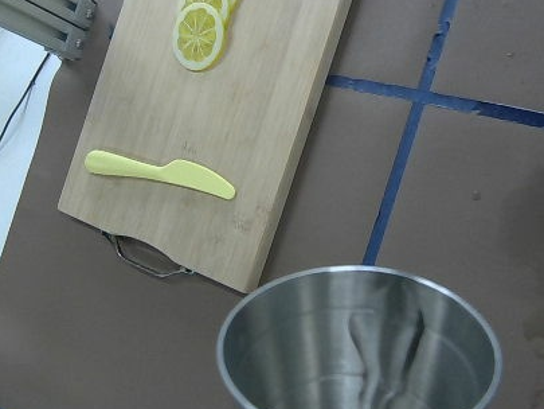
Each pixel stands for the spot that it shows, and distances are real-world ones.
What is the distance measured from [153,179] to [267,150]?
0.118m

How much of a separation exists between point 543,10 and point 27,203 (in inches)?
20.90

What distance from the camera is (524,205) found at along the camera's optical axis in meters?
0.424

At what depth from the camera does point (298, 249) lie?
1.660 feet

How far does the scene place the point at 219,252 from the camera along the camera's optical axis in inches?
20.59

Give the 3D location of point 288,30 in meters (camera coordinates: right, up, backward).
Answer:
(0.014, 0.148, -0.527)

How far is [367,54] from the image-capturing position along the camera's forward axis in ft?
1.654

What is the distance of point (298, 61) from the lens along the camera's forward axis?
20.36 inches

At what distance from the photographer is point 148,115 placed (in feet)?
1.932

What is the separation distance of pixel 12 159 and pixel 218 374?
1.666 feet

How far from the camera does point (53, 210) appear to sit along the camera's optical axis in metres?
0.654

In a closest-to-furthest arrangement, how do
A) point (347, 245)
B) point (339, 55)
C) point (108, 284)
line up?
point (347, 245) < point (339, 55) < point (108, 284)

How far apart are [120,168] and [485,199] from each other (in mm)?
329

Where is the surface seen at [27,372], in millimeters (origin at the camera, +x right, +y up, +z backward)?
(-242, -166, -633)

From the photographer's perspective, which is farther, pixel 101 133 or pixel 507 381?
pixel 101 133

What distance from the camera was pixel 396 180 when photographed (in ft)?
1.553

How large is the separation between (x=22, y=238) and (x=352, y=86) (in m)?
0.390

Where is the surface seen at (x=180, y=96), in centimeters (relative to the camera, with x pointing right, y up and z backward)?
(-8.3, 9.9, -57.3)

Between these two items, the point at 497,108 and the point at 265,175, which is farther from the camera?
the point at 265,175

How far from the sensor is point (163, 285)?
567 millimetres

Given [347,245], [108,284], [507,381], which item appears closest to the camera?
[507,381]

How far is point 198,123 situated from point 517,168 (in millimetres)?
274

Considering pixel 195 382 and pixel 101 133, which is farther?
pixel 101 133
